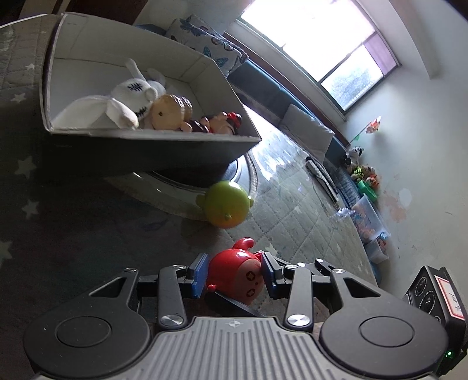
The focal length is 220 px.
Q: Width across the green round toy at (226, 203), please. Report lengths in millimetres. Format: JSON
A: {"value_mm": 45}
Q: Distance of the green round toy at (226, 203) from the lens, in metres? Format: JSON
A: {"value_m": 0.202}
